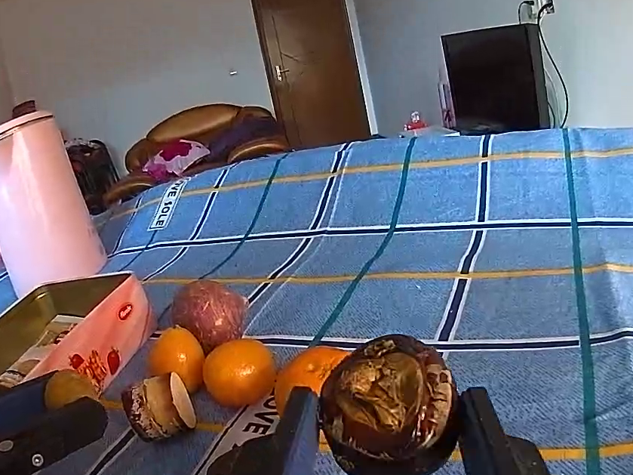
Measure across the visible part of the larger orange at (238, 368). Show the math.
Real size ~ 3.4 cm
Endpoints: (234, 339), (244, 404)
Apparent size = sqrt((244 - 234)**2 + (404 - 339)**2) = 66 px
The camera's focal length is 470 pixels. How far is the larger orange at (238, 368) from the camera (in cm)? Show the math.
Depth = focal length * real size / apparent size = 470 * 3.4 / 66 = 24.2 cm
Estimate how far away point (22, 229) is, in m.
0.409
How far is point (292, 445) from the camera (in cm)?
8.7
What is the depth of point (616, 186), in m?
0.359
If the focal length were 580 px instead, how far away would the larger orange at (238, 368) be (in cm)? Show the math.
Depth = focal length * real size / apparent size = 580 * 3.4 / 66 = 29.9 cm
